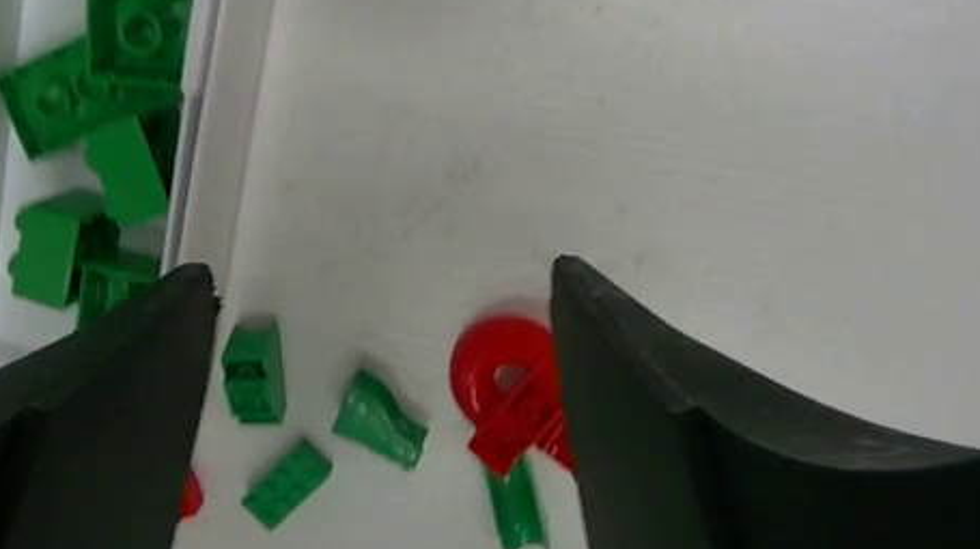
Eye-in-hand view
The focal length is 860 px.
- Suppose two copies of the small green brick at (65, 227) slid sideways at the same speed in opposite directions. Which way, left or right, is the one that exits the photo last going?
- right
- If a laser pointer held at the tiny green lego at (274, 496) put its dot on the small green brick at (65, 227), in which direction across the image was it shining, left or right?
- left
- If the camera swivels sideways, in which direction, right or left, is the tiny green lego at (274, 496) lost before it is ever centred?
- right
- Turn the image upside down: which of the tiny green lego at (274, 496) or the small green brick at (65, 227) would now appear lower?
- the small green brick
